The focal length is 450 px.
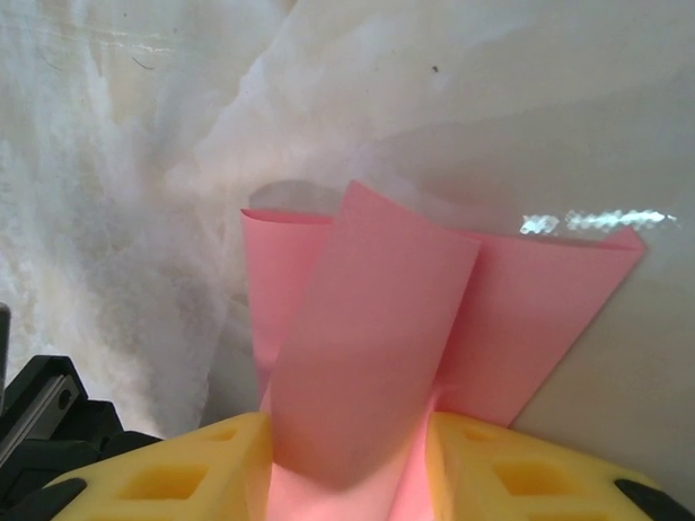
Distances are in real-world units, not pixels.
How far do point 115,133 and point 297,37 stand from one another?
9.2 centimetres

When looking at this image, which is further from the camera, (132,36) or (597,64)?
(132,36)

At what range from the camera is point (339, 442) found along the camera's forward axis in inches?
3.54

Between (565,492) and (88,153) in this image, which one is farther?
(88,153)

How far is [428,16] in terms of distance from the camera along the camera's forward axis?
0.076 metres

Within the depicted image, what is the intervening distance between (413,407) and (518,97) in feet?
0.191

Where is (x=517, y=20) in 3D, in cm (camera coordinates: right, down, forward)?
(2.6, -3.7, 6.8)

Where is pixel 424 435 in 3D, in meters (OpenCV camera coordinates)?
(0.016, 0.036, 0.091)

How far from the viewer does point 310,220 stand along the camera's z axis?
10.1 cm

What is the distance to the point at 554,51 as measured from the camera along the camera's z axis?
0.065m

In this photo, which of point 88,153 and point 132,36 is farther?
point 88,153

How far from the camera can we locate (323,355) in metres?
0.088

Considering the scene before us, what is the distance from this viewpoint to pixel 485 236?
0.249 ft

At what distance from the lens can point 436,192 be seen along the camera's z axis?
0.082 meters

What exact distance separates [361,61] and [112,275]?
14.3 centimetres

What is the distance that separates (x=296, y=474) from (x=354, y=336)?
37mm

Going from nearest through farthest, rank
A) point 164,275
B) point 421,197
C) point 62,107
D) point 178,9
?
1. point 421,197
2. point 178,9
3. point 164,275
4. point 62,107

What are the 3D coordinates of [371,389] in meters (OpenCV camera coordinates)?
(0.005, 0.025, 0.084)

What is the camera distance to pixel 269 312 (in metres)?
0.112

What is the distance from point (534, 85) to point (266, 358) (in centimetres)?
8.8

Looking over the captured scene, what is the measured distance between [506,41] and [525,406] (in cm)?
6.2

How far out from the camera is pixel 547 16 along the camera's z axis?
65 millimetres

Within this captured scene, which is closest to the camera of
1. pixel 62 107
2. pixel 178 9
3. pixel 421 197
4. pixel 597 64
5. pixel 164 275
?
pixel 597 64
